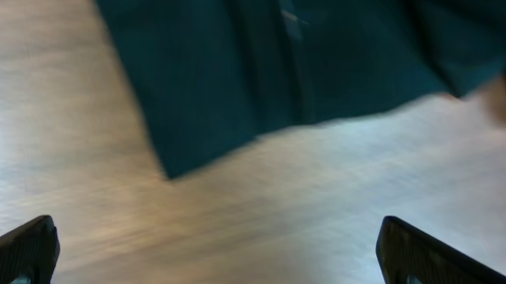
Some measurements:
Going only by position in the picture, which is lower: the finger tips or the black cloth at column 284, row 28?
the finger tips
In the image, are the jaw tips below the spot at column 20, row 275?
no
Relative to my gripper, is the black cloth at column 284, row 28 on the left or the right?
right
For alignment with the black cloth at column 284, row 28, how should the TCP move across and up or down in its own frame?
0.033 meters right, then 0.038 meters up
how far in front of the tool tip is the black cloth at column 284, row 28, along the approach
around 0.100 meters
